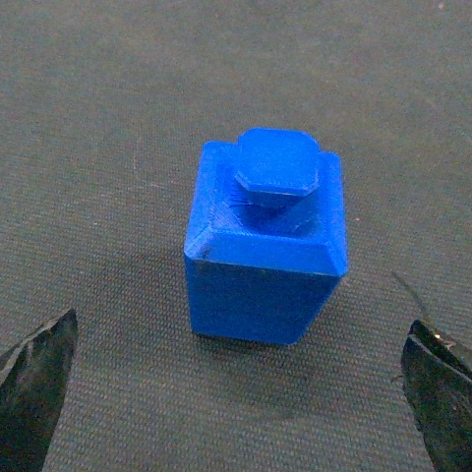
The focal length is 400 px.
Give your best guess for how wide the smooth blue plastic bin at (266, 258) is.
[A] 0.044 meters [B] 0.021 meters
[A]
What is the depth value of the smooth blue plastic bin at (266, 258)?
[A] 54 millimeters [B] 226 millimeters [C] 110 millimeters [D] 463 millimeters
[C]
